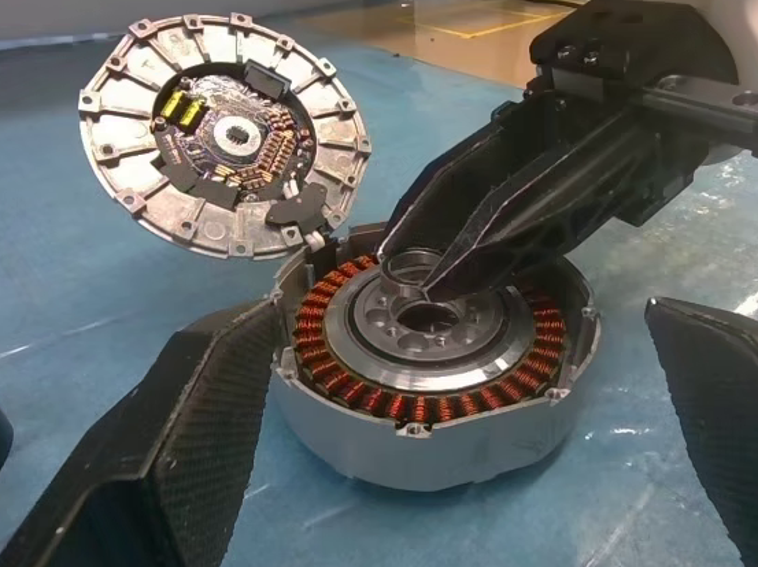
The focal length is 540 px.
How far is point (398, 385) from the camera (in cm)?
13.3
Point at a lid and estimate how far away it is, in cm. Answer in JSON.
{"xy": [224, 134], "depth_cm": 17.8}
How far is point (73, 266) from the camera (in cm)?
22.0
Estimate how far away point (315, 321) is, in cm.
15.3
